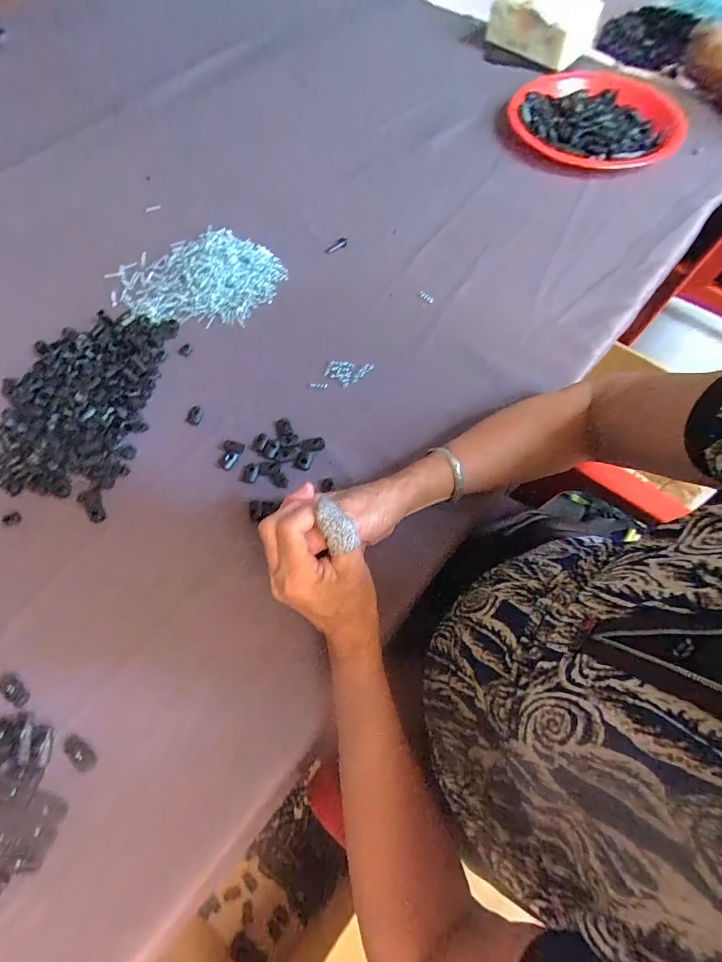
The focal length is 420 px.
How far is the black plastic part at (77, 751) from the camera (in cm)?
34.7
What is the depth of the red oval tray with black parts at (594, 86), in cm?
67.6
